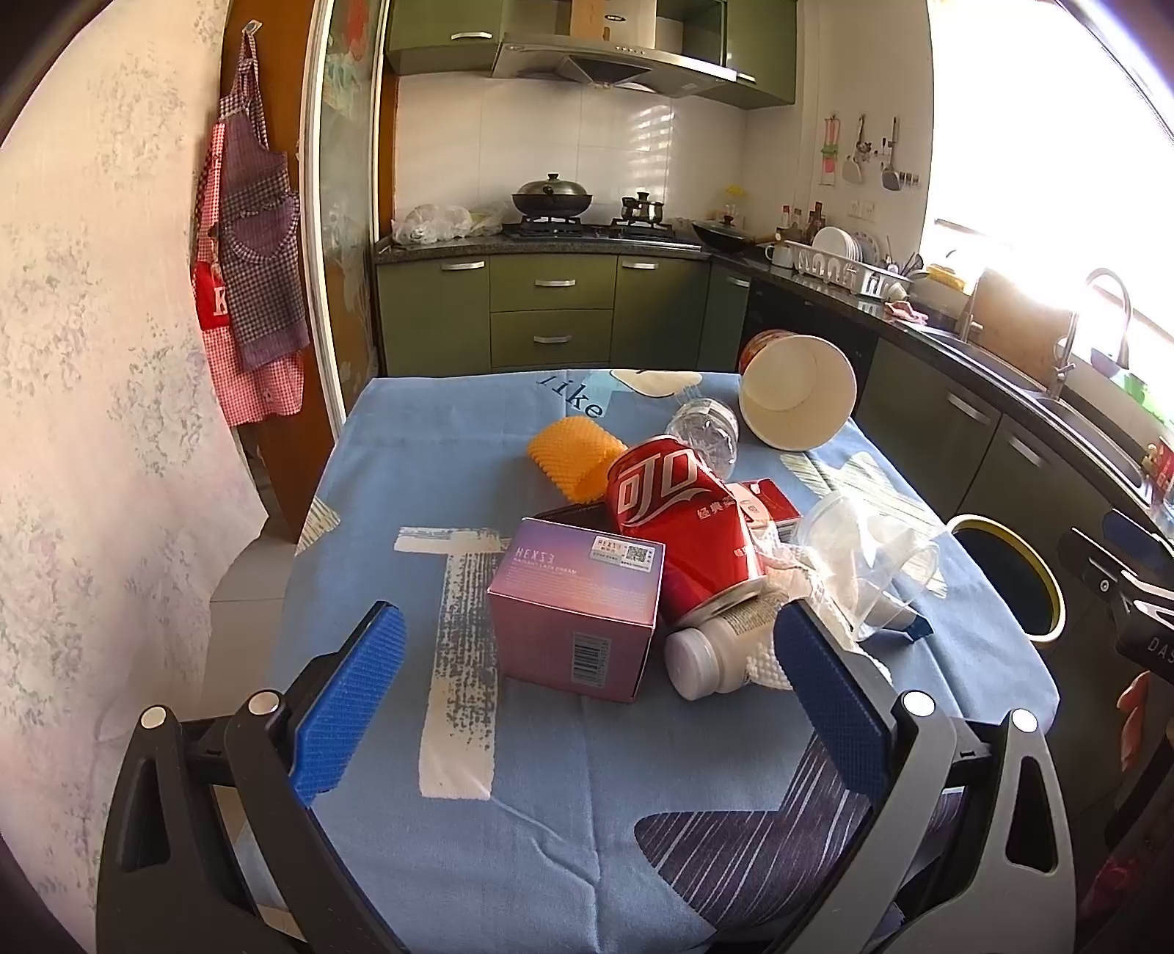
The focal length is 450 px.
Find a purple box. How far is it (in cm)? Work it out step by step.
Pixel: (573, 610)
Edges: (487, 591), (655, 627)
Span in pixels = sqrt((655 - 487)**2 + (627 - 591)**2) = 172 px
Real span ~ 7.6 cm
Depth = focal length * real span / span in pixels = 450 * 7.6 / 172 = 19.9 cm
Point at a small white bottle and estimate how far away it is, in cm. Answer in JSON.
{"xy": [705, 661], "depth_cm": 21.1}
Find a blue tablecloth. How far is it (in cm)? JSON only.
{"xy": [558, 808], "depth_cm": 17.8}
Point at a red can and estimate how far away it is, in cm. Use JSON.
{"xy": [683, 514], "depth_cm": 25.8}
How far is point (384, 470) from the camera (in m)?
0.39
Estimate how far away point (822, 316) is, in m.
1.10
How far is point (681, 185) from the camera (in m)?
1.82
